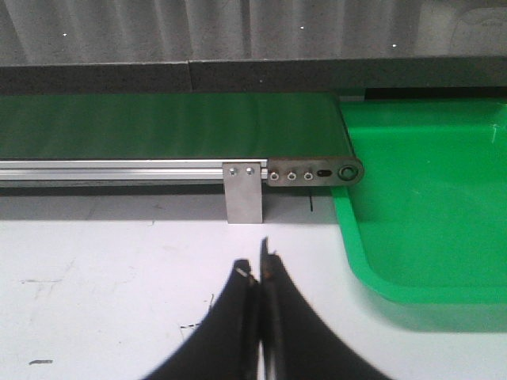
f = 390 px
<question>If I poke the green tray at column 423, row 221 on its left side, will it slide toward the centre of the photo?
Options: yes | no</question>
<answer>no</answer>
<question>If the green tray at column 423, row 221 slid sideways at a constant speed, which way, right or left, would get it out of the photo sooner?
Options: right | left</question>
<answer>right</answer>
